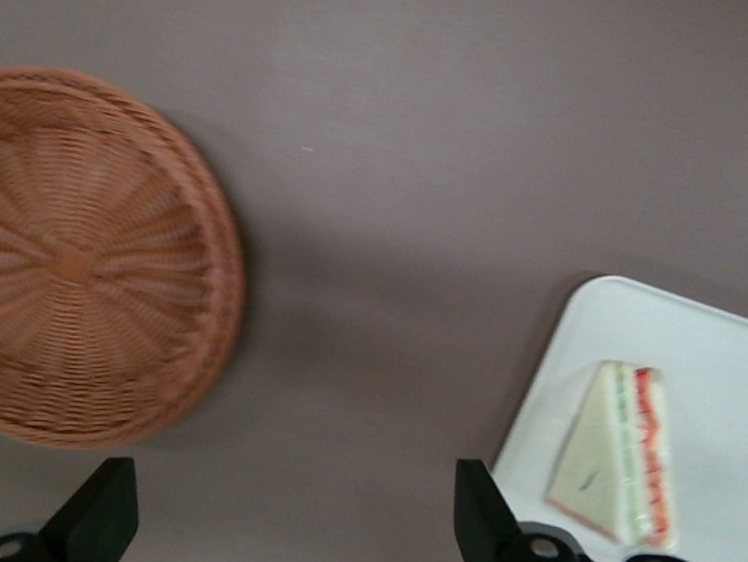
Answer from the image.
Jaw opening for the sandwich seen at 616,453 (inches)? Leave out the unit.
3.6
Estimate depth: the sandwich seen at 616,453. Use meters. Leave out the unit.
0.410
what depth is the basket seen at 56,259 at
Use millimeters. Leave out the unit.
449
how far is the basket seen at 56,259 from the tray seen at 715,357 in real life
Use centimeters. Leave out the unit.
55.7
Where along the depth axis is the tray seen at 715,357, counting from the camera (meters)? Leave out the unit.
0.456
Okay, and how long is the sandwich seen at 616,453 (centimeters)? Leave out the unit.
14.0
